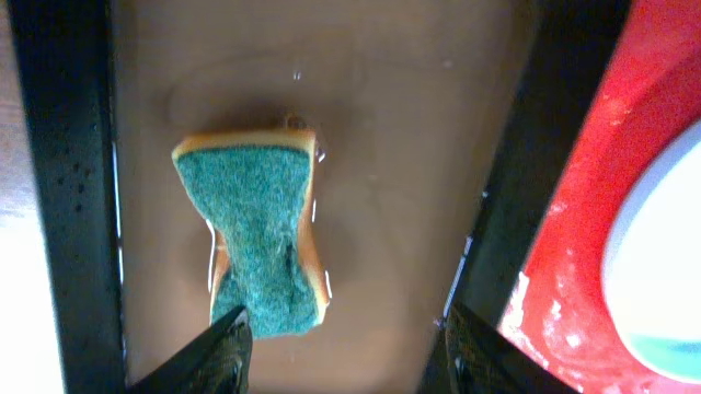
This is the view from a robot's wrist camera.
By my estimate, point (x=68, y=25) is 120 millimeters from the camera.
The camera is separated from point (x=126, y=147) by 154 millimeters.
Measured point to point, point (x=68, y=25) and point (x=643, y=122) are 246 millimeters apart.
Between point (x=643, y=122) and point (x=68, y=44), the greater distance from the camera belongs to point (x=643, y=122).
The distance between the camera and point (x=398, y=173) comes out to 170 millimeters.
The distance between the lens and point (x=646, y=131) is 174 millimeters.
The camera is separated from point (x=267, y=129) by 158 millimeters.
